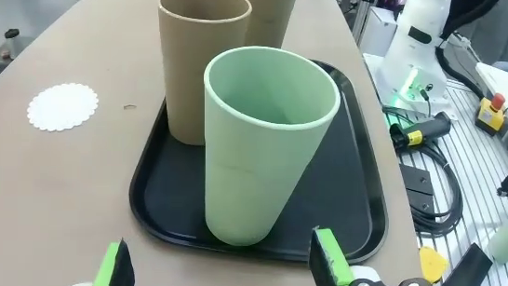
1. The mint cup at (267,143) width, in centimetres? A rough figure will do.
7 centimetres
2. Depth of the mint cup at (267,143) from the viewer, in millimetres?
186 millimetres
